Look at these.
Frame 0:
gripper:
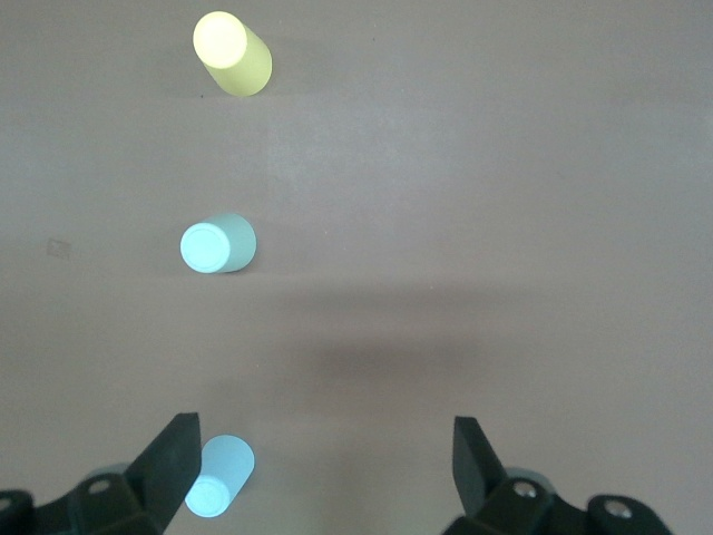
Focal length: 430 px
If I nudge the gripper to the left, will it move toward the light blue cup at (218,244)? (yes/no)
Yes.
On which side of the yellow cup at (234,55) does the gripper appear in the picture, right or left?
right
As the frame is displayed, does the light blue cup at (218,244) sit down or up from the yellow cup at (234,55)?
down
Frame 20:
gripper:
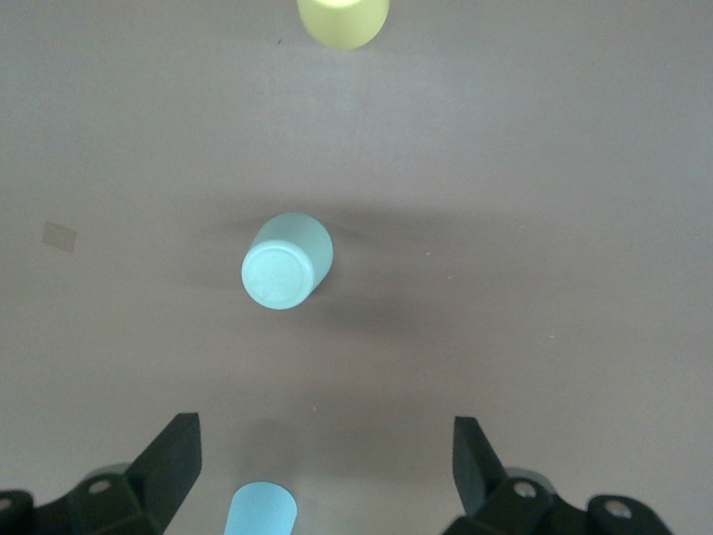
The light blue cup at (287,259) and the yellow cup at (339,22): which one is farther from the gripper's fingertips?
yellow cup
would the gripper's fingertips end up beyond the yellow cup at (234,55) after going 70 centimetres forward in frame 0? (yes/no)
Yes.
